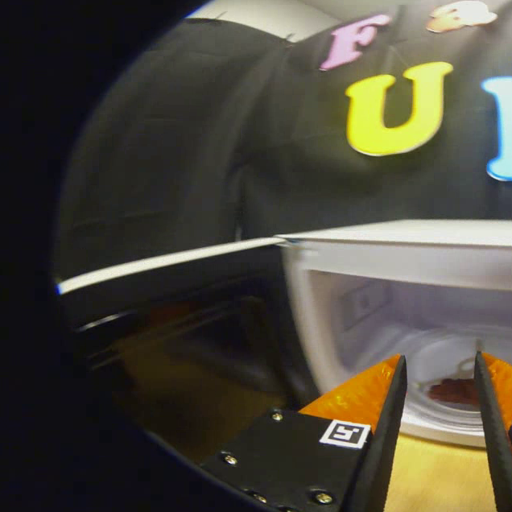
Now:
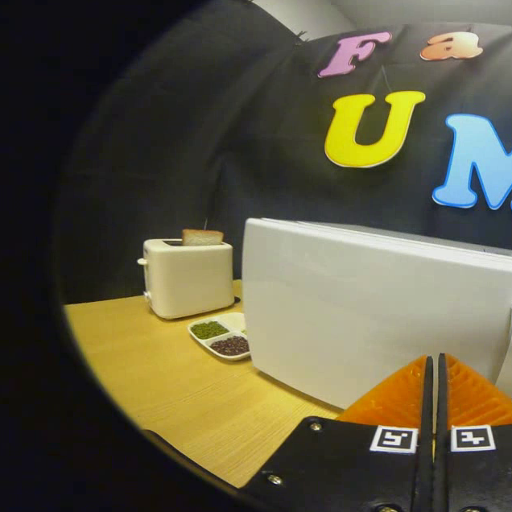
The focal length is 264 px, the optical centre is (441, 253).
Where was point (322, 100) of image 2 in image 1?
[333, 91]
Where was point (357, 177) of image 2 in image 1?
[395, 165]
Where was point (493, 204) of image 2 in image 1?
out of view
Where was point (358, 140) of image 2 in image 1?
[387, 124]
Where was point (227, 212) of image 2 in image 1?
[256, 231]
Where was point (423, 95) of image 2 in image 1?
[447, 65]
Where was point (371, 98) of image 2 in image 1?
[389, 78]
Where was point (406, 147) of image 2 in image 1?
[445, 122]
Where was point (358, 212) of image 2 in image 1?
[406, 204]
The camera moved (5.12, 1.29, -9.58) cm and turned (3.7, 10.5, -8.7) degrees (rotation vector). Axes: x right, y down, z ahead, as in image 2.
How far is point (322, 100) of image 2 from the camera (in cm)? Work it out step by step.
Same point in image 1: (333, 91)
Lens distortion: too large to triangulate
Depth ≈ 67.9 cm
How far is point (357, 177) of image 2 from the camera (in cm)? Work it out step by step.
Same point in image 1: (395, 165)
Lens distortion: too large to triangulate
Depth ≈ 65.1 cm
